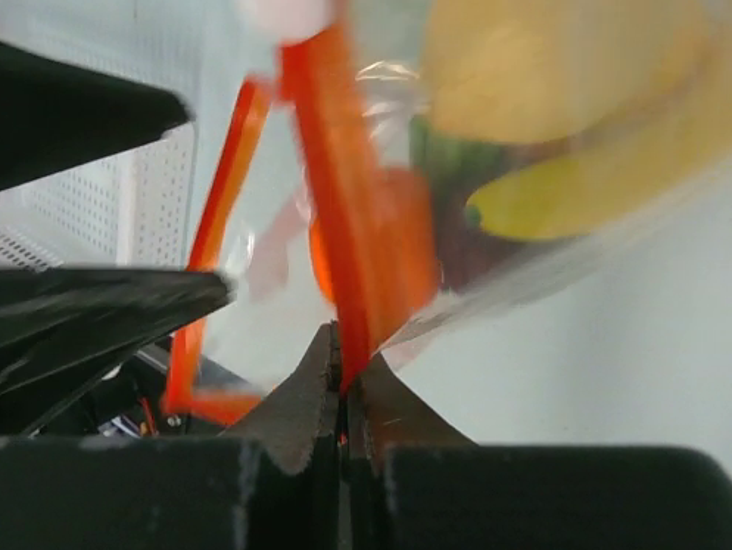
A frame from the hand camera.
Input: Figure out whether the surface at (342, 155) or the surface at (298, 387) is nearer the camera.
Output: surface at (298, 387)
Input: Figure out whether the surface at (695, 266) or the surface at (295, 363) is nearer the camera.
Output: surface at (695, 266)
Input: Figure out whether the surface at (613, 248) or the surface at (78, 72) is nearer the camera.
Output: surface at (78, 72)
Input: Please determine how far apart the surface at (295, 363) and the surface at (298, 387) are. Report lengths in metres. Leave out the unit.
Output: 0.437
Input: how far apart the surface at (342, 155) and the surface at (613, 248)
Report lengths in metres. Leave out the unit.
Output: 0.291
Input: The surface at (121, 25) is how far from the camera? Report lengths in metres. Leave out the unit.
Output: 0.519
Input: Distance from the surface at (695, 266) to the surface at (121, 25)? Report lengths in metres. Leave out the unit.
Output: 0.516
